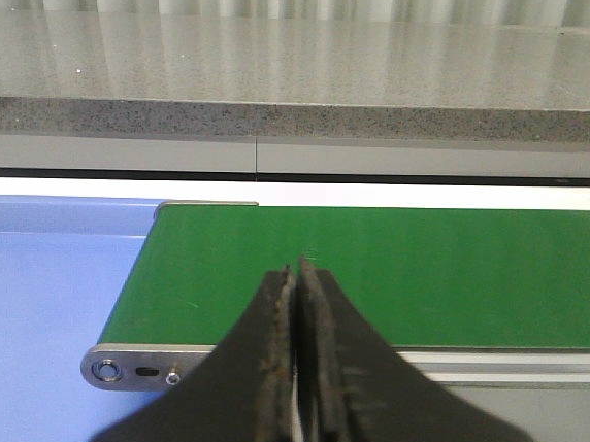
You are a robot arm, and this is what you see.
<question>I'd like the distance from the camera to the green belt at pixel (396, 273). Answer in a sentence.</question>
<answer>Relative to the camera, the green belt at pixel (396, 273) sits at a depth of 12.7in.</answer>
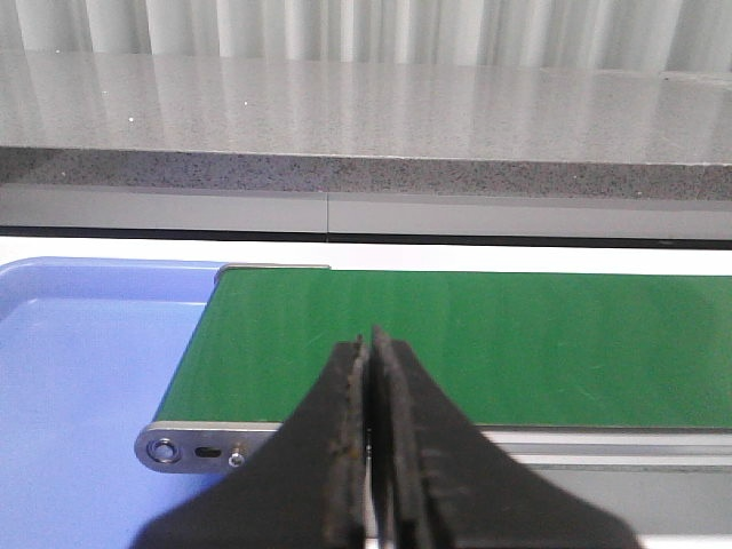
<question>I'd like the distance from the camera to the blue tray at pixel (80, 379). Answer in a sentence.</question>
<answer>Relative to the camera, the blue tray at pixel (80, 379) sits at a depth of 15.2in.</answer>
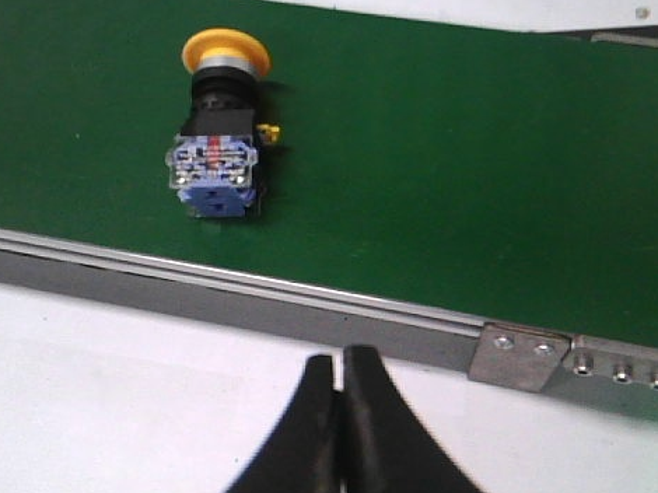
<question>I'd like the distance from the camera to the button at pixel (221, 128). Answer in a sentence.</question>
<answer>Relative to the camera, the button at pixel (221, 128) sits at a depth of 11.0in.</answer>
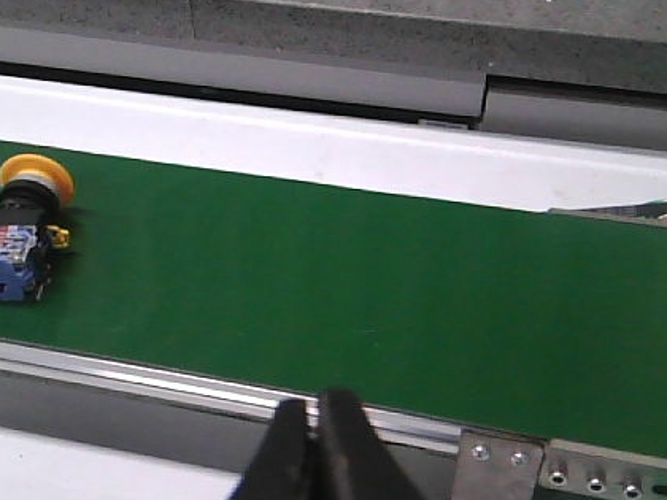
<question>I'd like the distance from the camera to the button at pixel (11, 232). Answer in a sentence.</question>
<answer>Relative to the camera, the button at pixel (11, 232) sits at a depth of 14.4in.</answer>
